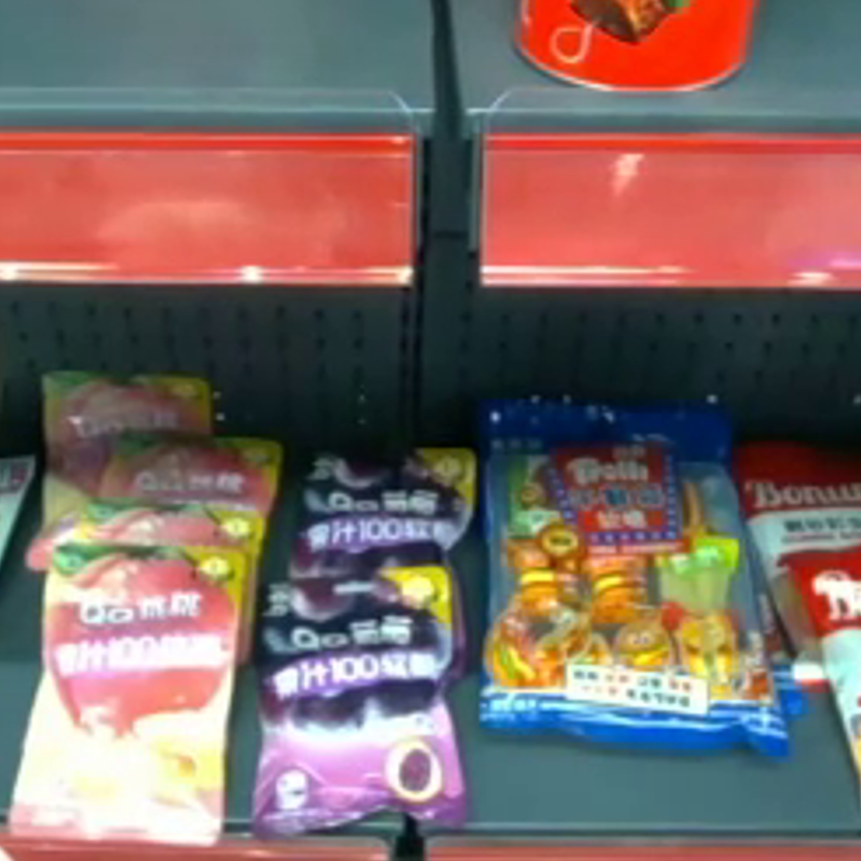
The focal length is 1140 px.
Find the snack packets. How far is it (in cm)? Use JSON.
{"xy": [369, 663], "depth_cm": 63.4}
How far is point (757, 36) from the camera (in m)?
0.324
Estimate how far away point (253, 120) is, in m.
0.295
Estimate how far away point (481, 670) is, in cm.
63.4
